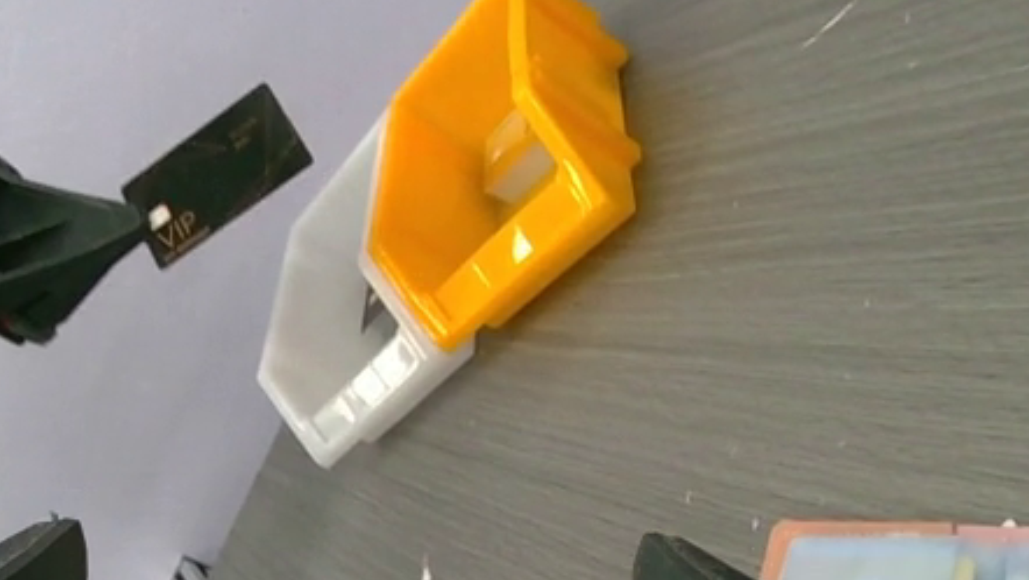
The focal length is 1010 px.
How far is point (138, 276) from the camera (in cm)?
78.0
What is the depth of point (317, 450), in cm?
57.9
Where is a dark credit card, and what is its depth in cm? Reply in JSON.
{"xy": [229, 166], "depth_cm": 44.9}
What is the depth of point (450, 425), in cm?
53.3
